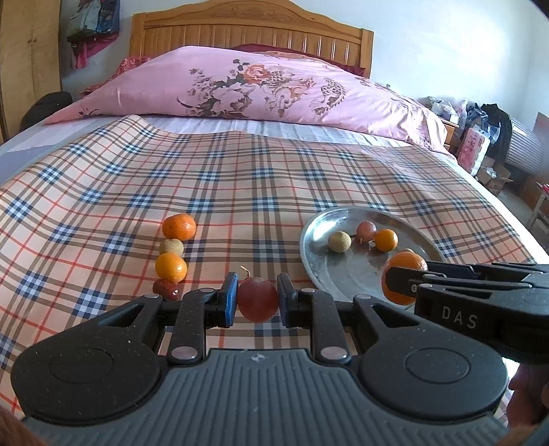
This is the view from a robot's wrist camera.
Query: Tell me the width of the tangerine seen at x=180, y=226 in the real world.
Result: 0.04 m
Query: Tell me which of the plaid cloth seen at x=81, y=217 and the red fruit seen at x=256, y=294 is more distant from the lens.
Result: The plaid cloth
Query: Along the viewing direction, how far away is the tangerine seen at x=180, y=226?
Result: 0.30 m
